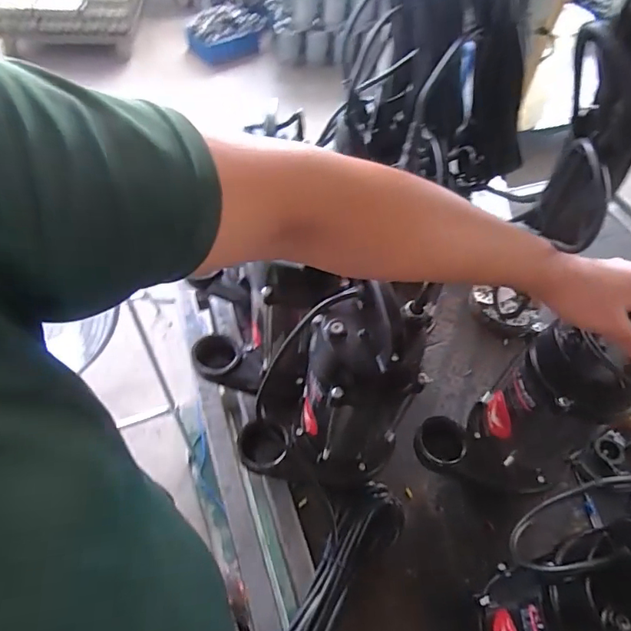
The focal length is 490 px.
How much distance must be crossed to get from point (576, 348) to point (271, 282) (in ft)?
1.120

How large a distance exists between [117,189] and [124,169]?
0.041 ft

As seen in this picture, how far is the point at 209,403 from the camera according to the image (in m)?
0.807

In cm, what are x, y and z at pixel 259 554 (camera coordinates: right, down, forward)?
(-7.5, 32.2, 67.7)

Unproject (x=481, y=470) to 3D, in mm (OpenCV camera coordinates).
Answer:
(237, 219, 698)

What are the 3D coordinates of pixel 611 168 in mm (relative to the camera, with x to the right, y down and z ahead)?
(240, -120, 386)

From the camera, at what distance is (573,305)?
443 mm

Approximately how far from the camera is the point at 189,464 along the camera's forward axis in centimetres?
150.8

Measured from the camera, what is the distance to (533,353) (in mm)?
569

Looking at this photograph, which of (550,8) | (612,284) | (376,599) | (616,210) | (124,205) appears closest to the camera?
(124,205)

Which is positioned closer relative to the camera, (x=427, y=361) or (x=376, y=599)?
(x=376, y=599)

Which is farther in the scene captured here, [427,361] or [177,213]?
[427,361]

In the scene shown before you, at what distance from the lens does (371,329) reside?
0.513 m

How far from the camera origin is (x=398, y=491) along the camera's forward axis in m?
0.751

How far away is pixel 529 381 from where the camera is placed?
0.609m

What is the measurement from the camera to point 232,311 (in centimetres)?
87.3

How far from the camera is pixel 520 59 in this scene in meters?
0.508

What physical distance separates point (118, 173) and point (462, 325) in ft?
2.556

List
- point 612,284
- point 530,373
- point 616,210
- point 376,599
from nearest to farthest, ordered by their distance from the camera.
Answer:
point 612,284 → point 530,373 → point 376,599 → point 616,210

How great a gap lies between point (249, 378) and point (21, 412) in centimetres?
51.0

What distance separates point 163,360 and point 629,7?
1630 mm

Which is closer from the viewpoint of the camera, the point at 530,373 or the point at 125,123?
the point at 125,123

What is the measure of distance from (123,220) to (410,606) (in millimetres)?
641
